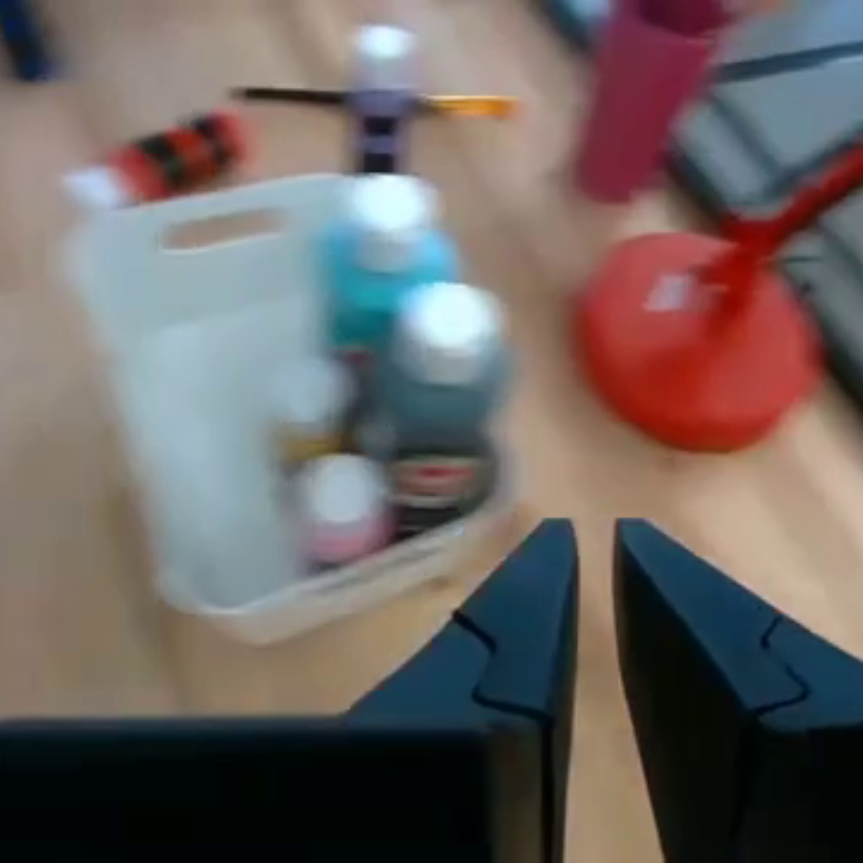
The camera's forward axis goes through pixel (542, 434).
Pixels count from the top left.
Please determine the vector pointing from the gripper's fingertips to the bottle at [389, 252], with components in m along the camera axes (x forward, y right, z down).
(0.155, -0.061, -0.076)
With axes x forward, y right, z down, give the vector in m that goes from the camera to the pink cup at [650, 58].
(0.437, 0.064, -0.205)
